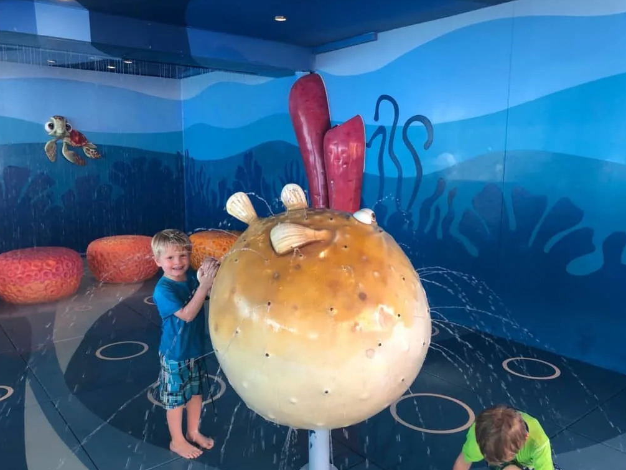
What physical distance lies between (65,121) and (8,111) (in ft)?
1.97

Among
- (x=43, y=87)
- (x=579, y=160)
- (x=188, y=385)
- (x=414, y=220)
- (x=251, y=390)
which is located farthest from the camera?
(x=43, y=87)

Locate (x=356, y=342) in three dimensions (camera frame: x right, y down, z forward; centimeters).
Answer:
(9, 22, 109)

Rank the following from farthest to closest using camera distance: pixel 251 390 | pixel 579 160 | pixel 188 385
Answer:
pixel 579 160 → pixel 188 385 → pixel 251 390

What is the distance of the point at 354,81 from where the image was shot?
464cm

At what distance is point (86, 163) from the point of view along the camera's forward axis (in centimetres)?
648

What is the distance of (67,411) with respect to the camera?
2.74 metres

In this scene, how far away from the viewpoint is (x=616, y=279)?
10.7ft

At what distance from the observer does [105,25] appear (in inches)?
141

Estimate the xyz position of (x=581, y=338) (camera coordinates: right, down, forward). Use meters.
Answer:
(1.76, 0.68, 3.46)

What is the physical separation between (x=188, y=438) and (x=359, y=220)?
1675 mm

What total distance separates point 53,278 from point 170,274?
3.09 metres

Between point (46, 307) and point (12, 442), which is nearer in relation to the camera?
point (12, 442)

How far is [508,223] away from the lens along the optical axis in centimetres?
375

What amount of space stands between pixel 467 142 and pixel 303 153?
2.70 m

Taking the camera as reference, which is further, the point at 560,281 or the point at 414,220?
the point at 414,220

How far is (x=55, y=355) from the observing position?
3.51 meters

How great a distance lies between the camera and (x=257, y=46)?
169 inches

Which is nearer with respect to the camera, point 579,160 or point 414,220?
point 579,160

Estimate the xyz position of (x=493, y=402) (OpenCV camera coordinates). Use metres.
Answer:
(0.97, 0.90, 2.85)

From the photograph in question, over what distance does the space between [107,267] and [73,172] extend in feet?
5.84

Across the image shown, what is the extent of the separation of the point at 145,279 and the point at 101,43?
269cm

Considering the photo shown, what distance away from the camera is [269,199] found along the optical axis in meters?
5.94
